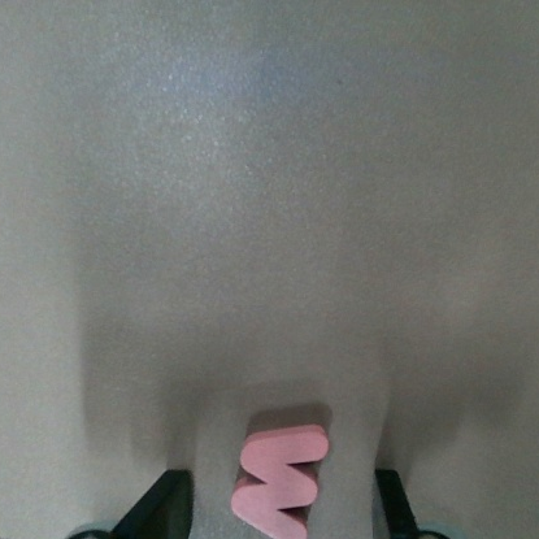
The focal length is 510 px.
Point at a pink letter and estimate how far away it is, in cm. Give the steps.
Position in the image: (281, 485)
Edges: (265, 534), (289, 427)
Span in the image = √((289 − 265)² + (534 − 427)²) = 110 px
Actual span ≈ 3.3 cm
Distance = focal length × actual span / span in the image = 510 × 3.3 / 110 = 15.3 cm
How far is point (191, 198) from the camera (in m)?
0.141
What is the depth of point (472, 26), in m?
0.137
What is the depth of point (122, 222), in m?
0.141
